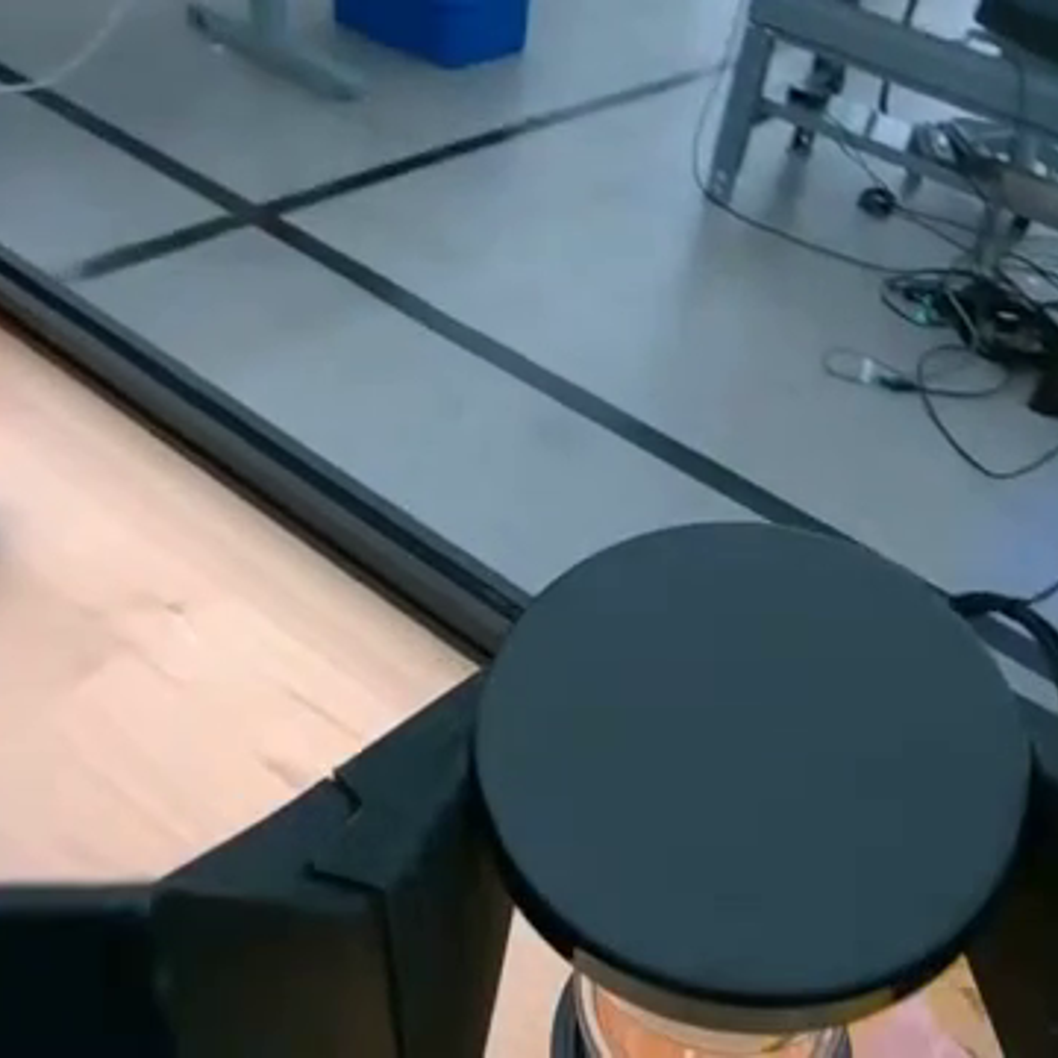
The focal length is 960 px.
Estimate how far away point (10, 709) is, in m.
0.255
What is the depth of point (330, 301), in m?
1.938
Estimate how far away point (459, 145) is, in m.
2.593
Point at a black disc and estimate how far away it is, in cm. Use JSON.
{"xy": [753, 750], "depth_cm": 7.7}
